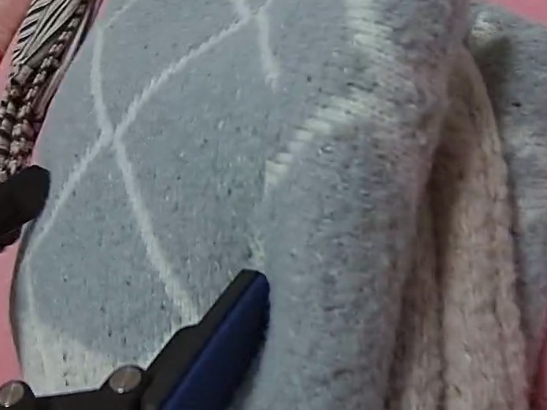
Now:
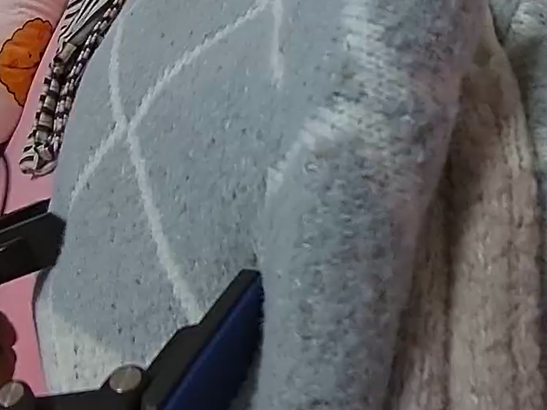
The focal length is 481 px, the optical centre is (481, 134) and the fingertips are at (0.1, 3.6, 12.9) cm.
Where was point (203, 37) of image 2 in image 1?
[188, 48]
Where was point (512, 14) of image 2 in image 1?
[473, 22]
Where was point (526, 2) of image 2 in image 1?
[484, 12]
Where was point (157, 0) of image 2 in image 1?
[137, 14]
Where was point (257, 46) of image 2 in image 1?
[246, 53]
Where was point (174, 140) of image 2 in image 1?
[163, 143]
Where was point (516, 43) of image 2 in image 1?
[478, 46]
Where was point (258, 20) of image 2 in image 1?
[243, 31]
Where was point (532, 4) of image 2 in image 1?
[489, 13]
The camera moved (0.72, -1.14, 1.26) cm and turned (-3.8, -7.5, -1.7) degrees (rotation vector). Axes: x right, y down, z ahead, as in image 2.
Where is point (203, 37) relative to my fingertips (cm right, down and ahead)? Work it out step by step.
Match in image 1: (188, 48)
Lens distortion: too large to triangulate
Depth by eye ≈ 13.4 cm
Right of the camera ≈ -9.0 cm
Down from the camera ≈ -3.1 cm
Offset = (right, down, depth) - fingertips = (-9.0, -3.1, 13.4) - (0.1, 3.6, 12.9) = (-9.1, -6.7, 0.5) cm
If I closed now, would that point be between the fingertips? no
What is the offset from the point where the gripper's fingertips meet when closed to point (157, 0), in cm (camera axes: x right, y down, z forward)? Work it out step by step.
Match in image 1: (137, 14)
Lens distortion: too large to triangulate
Depth by eye ≈ 15.5 cm
Right of the camera ≈ -13.0 cm
Down from the camera ≈ -5.4 cm
Offset = (right, down, depth) - fingertips = (-13.0, -5.4, 15.5) - (0.1, 3.6, 12.9) = (-13.1, -9.0, 2.6) cm
If I closed now, would that point be between the fingertips? no
